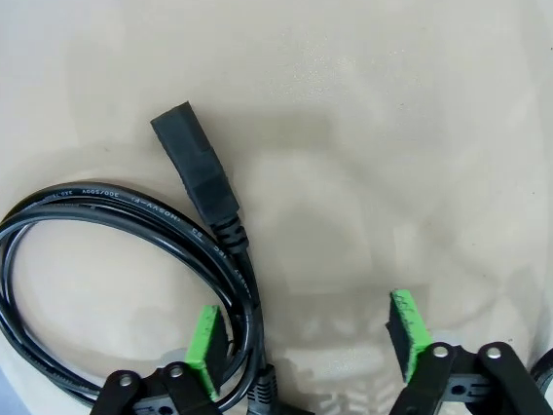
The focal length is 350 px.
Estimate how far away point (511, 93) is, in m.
0.139
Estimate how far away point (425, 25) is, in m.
0.126
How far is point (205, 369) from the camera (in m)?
0.102
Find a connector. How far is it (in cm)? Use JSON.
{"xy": [179, 132], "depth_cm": 11.1}
